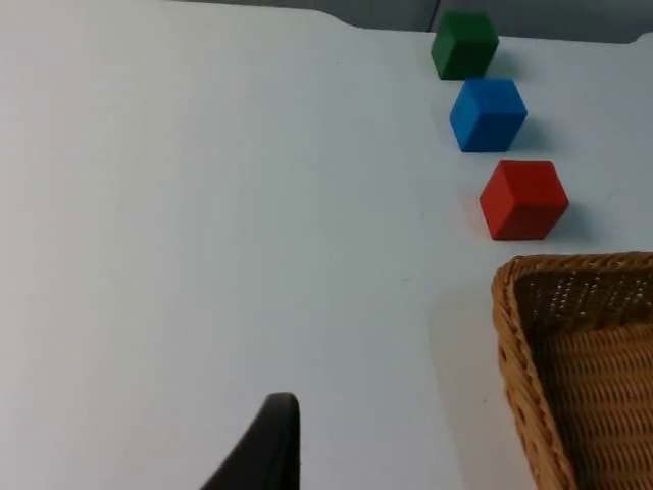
Operator: What's the straight distance from the spot at (x=391, y=400) over to the spot at (x=430, y=109)?
[A] 0.038 metres [B] 0.332 metres [C] 0.078 metres [D] 0.161 metres
Robot: [B] 0.332 metres
Operator: Would you say the spot at (x=430, y=109) or the spot at (x=634, y=254) is farther from the camera?
[A] the spot at (x=634, y=254) [B] the spot at (x=430, y=109)
Robot: [B] the spot at (x=430, y=109)
Operator: So how far away from us is the spot at (x=194, y=450) in this picture?
[A] 1.857 metres [B] 0.411 metres [C] 3.947 metres [D] 0.874 metres
Robot: [B] 0.411 metres
